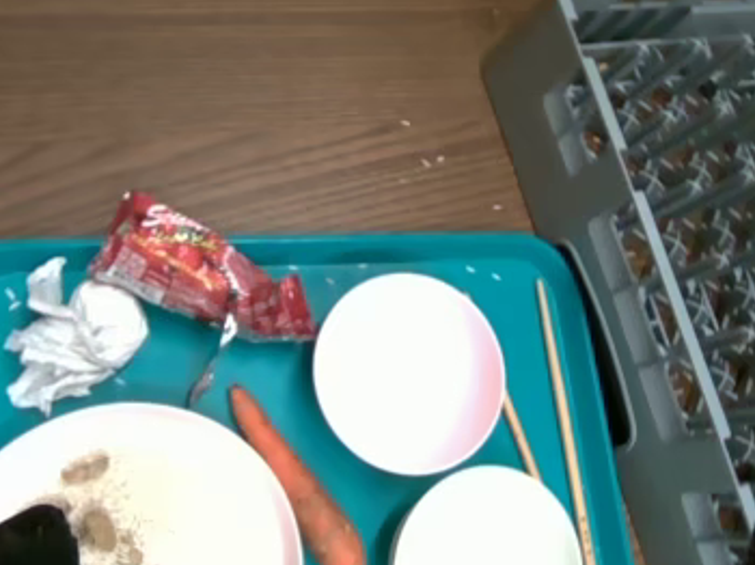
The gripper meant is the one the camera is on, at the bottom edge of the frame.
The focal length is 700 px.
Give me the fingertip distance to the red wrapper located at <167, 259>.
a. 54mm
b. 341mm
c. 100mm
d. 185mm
b
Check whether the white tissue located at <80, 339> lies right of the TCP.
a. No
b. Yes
a
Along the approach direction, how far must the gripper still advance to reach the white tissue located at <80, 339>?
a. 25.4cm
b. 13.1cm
a
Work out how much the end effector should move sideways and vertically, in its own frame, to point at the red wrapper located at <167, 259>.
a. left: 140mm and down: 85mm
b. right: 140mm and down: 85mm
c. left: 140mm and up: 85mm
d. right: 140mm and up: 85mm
a
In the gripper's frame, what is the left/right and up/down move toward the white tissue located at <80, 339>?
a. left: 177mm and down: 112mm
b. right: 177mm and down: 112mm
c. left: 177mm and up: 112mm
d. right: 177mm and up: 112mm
a
